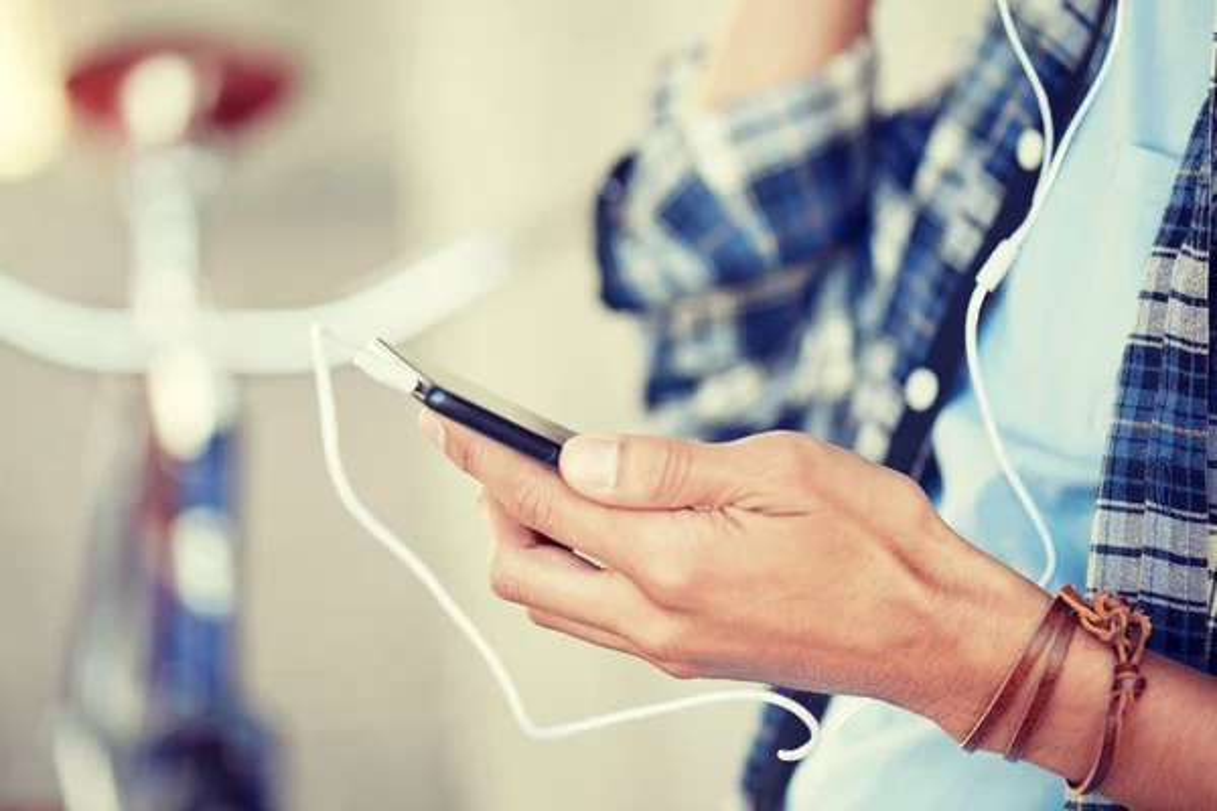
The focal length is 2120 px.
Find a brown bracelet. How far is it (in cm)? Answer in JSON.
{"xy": [1126, 672], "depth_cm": 58.3}
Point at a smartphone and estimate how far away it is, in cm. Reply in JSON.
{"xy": [483, 410], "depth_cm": 58.2}
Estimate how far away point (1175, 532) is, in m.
0.627
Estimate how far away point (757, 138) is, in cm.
85.5
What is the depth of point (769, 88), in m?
0.855
